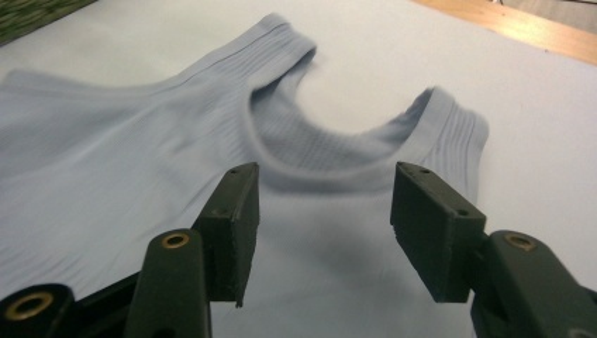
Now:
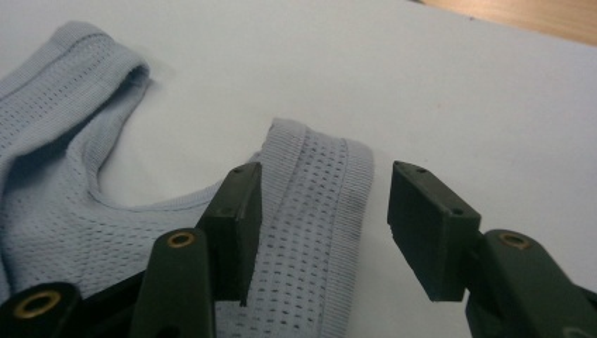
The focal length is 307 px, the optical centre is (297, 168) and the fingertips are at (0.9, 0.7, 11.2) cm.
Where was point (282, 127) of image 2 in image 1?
[437, 96]
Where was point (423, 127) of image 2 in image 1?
[510, 117]
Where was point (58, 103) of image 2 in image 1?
[265, 63]
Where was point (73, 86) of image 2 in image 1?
[275, 54]
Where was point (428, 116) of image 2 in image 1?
[514, 111]
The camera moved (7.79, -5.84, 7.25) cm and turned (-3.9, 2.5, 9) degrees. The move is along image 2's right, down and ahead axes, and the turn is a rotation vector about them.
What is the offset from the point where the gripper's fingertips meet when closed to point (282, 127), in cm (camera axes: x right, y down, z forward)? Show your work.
Same point in image 1: (437, 96)
Lens distortion: small
With the camera's turn undone = (437, 96) rotated by (3.9, -2.5, -9) degrees = (409, 55)
Shift in x = 409 - 282 = 127 px
Pixels from centre = 409 - 297 = 112 px
Depth = (focal length * move right - pixels from centre * move ahead) / shift = (307 * 7.79 - 112 * 7.25) / 127 = (2391.53 - 812) / 127 = 1579.53 / 127 = 12.4 cm
Right of the camera = (x - centre x) * depth / focal length = (282 - 297) * 12.4 / 307 = -0.6 cm
Down from the camera = (y - centre y) * depth / focal length = (127 - 168) * 12.4 / 307 = -1.7 cm
From the fingertips = (right, down, depth) - fingertips = (-0.6, -1.7, 12.4) - (0.9, 0.7, 11.2) = (-1.5, -2.4, 1.2) cm
Would the fingertips close on that exact spot? no
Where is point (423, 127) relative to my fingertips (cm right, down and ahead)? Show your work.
Same point in image 1: (510, 117)
Lens distortion: small
With the camera's turn undone = (510, 117) rotated by (3.9, -2.5, -9) degrees = (482, 66)
Shift in y = 66 - 127 = -61 px
Pixels from centre = 66 - 168 = -102 px
Depth = (focal length * move down - pixels from centre * move ahead) / shift = (307 * (-5.84) - (-102) * 7.25) / (-61) = (-1792.88 - (-739.5)) / (-61) = -1053.38 / (-61) = 17.3 cm
Right of the camera = (x - centre x) * depth / focal length = (423 - 297) * 17.3 / 307 = 7.1 cm
Down from the camera = (y - centre y) * depth / focal length = (127 - 168) * 17.3 / 307 = -2.3 cm
From the fingertips = (right, down, depth) - fingertips = (7.1, -2.3, 17.3) - (0.9, 0.7, 11.2) = (6.2, -3.0, 6.1) cm
Would the fingertips close on that exact spot? no
